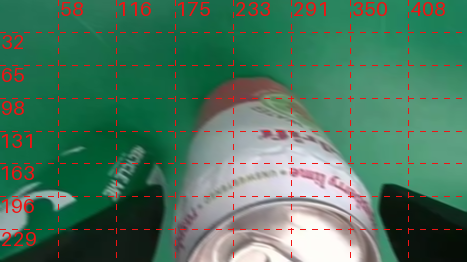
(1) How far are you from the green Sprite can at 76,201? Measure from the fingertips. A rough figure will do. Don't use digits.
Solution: Eight centimetres
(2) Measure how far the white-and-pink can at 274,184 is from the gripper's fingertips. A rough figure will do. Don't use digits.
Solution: Two centimetres
